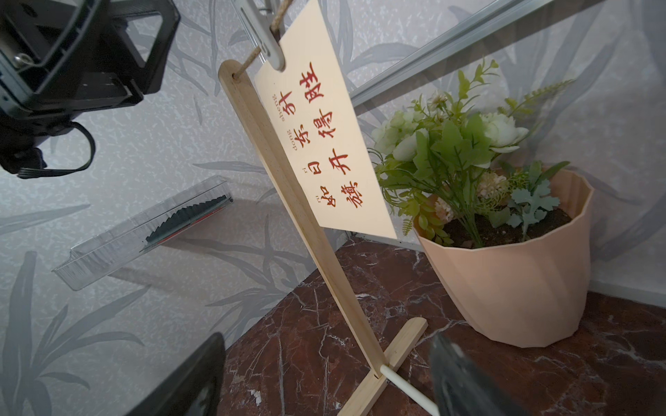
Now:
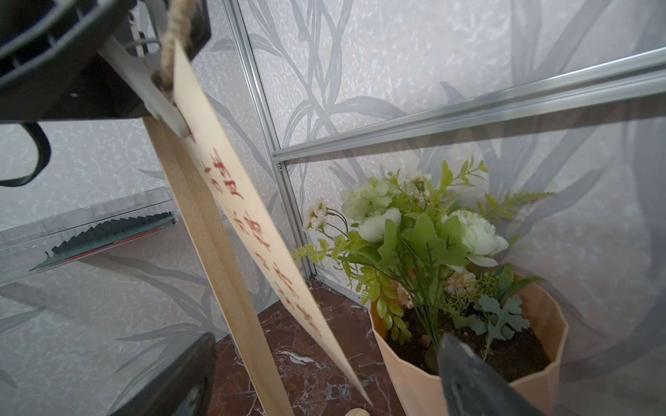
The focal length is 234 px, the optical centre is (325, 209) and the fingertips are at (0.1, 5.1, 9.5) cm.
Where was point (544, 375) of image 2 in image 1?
[569, 226]
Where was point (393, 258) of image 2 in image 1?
[427, 169]
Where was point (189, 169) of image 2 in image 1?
[261, 120]
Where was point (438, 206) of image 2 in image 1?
[461, 117]
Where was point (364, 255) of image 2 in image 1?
[401, 169]
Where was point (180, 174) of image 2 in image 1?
[255, 125]
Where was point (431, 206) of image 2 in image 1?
[454, 117]
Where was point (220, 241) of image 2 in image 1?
[289, 175]
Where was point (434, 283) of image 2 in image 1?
[466, 185]
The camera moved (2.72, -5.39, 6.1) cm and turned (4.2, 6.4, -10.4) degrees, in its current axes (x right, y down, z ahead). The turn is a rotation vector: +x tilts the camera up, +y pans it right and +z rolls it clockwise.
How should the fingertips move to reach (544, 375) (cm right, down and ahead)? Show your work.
Same point in image 1: (569, 226)
Lens distortion: small, but non-square pixels can throw off triangulation
Estimated depth ≈ 19.5 cm
Right of the camera ≈ 18.3 cm
Down from the camera ≈ 13.0 cm
From the fingertips = (right, down, depth) - fingertips = (18.3, 13.0, 19.5) - (0.1, 5.1, 9.5) = (18.2, 7.9, 10.0) cm
Would closing now pinch that exact spot? no
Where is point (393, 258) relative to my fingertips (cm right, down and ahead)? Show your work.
Same point in image 1: (427, 169)
Lens distortion: small, but non-square pixels can throw off triangulation
Estimated depth ≈ 25.2 cm
Right of the camera ≈ 7.3 cm
Down from the camera ≈ 5.0 cm
From the fingertips = (right, down, depth) - fingertips = (7.3, 5.0, 25.2) - (0.1, 5.1, 9.5) = (7.2, -0.1, 15.7) cm
Would closing now pinch that exact spot? no
